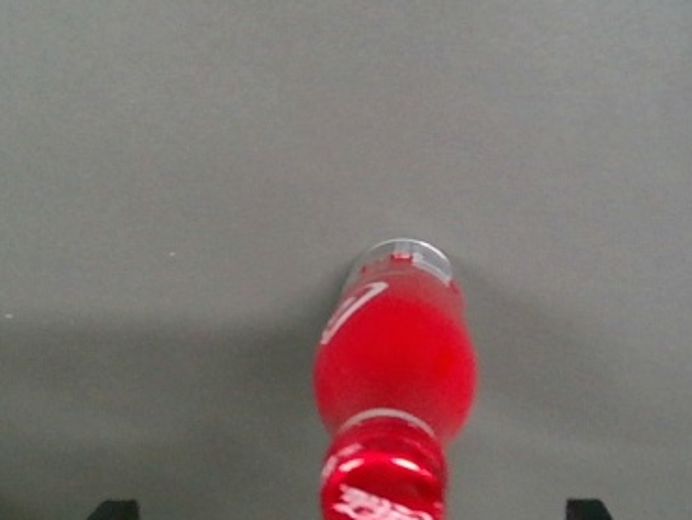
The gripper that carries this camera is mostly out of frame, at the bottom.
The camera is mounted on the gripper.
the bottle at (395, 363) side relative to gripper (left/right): right
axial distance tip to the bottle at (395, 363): 4.4 centimeters
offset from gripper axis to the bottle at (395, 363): right by 1.1 centimeters, then up by 2.1 centimeters
